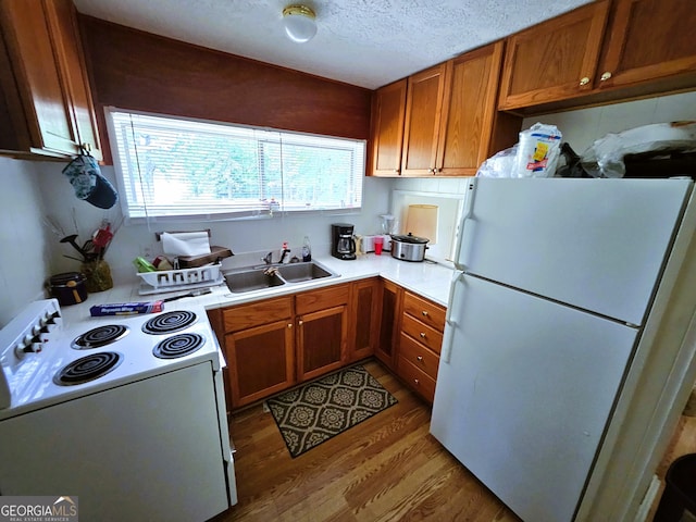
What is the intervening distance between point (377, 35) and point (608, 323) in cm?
165

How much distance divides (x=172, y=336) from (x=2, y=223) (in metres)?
0.80

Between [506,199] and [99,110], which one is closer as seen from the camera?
[506,199]

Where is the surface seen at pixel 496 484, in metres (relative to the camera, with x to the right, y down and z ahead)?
(0.72, 1.08, 1.33)

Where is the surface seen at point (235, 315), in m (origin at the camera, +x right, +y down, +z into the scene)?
(-0.64, 0.31, 1.56)

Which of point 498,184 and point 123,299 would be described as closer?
point 498,184

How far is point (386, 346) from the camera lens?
2188 millimetres

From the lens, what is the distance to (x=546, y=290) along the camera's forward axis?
1050mm

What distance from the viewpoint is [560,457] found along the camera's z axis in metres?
1.08

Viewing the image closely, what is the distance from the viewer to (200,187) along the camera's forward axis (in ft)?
5.98

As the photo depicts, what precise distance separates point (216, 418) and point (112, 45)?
1.92 metres

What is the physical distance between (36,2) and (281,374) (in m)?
1.95

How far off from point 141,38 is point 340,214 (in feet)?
5.34

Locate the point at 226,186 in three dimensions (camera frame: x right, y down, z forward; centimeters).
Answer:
(-85, -52, 191)

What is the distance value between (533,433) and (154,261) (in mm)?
2143

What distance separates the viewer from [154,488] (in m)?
1.03

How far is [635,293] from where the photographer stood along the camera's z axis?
2.80 feet

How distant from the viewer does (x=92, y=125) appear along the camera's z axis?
138 cm

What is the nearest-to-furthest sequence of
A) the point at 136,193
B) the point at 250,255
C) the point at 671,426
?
the point at 671,426 → the point at 136,193 → the point at 250,255

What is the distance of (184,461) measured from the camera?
1.07m

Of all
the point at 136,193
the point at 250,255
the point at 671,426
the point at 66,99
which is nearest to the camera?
the point at 671,426

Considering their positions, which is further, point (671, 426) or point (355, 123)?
point (355, 123)

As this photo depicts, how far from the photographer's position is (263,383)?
1.80 meters
